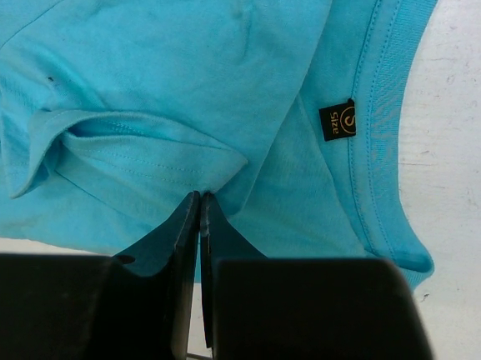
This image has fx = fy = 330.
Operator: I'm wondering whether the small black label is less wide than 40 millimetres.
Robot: yes
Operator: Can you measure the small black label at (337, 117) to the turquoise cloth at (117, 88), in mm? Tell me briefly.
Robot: Somewhere around 114 millimetres.
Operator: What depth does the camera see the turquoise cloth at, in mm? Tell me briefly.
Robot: I'd say 175 millimetres.
